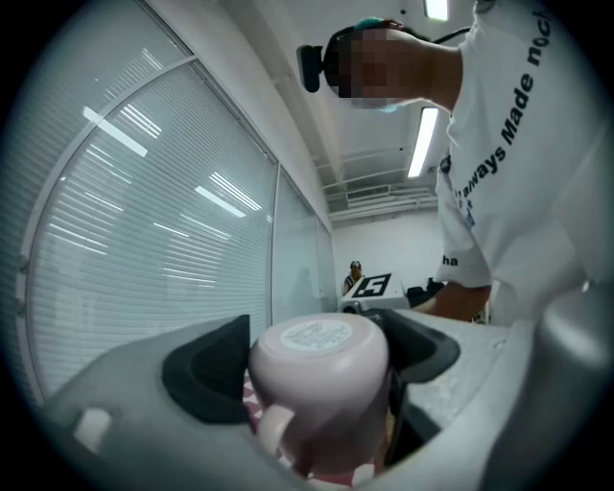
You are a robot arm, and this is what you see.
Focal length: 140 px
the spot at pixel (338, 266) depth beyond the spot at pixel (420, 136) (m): 2.0
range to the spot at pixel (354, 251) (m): 3.4
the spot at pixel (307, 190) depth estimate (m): 2.1
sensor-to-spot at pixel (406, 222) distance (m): 3.2
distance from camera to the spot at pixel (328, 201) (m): 3.6
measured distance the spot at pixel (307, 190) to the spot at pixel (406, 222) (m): 2.7
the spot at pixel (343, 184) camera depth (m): 3.1
